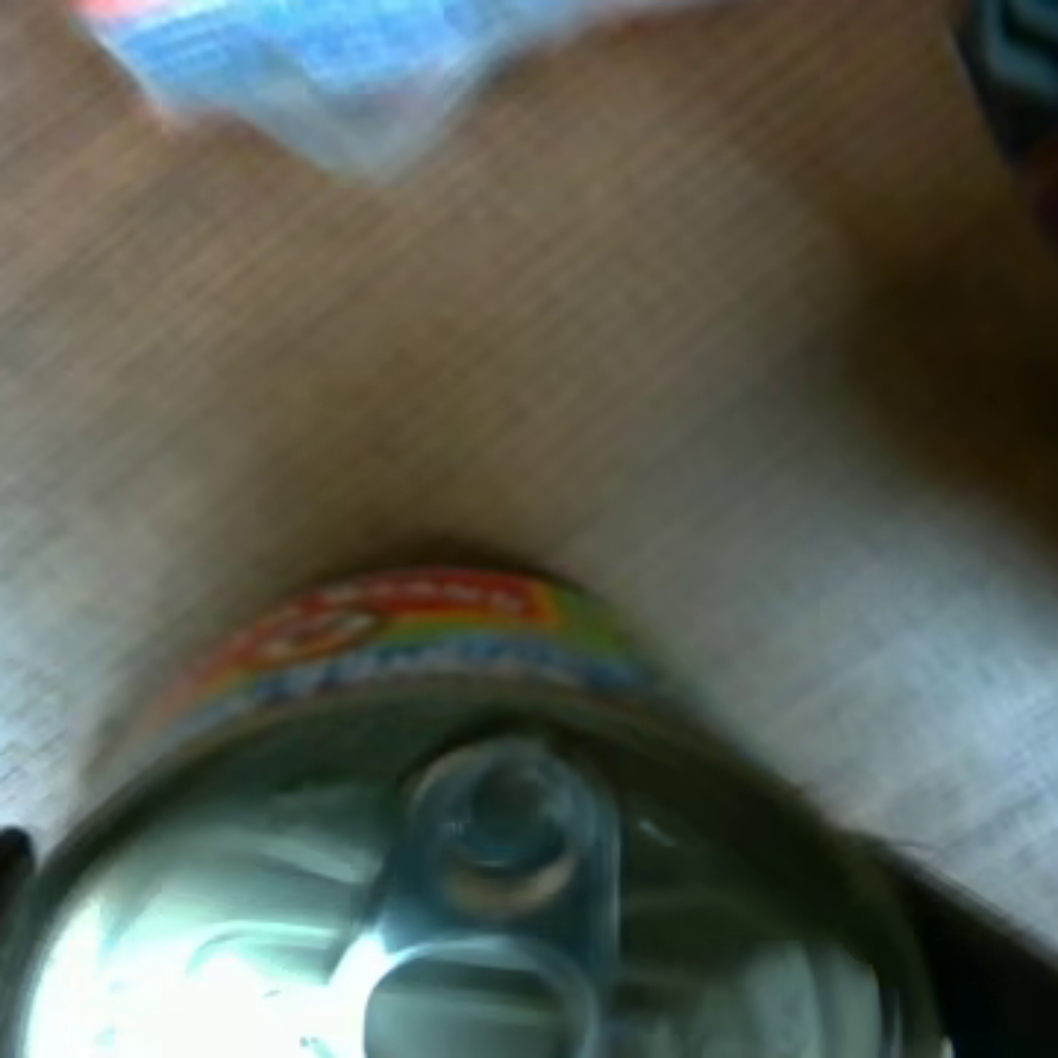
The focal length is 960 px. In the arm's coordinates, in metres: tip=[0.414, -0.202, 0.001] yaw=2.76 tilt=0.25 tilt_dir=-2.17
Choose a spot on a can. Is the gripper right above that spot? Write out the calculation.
Can: pixel (427, 853)
Spot straight below the gripper: (432, 876)
Gap right in the picture ≈ -0.001 m
Gap up in the picture ≈ 0.016 m
Picture right, in the arm's axes = (cos(yaw), sin(yaw)) = (cos(2.76), sin(2.76)) = (-0.928, 0.372)
Picture up, in the arm's axes = (-sin(yaw), cos(yaw)) = (-0.372, -0.928)
Move = gap right · picture right + gap up · picture up = -0.001 · (-0.928, 0.372) + 0.016 · (-0.372, -0.928) = (-0.005, -0.015) m
New position = tip + move = (0.414, -0.202) + (-0.005, -0.015) = (0.409, -0.217) m
Distance to move = √((-0.005)² + (-0.015)²) = 0.016 m
Lined up (within 0.02 m)? 0.016 < 0.02, so yes
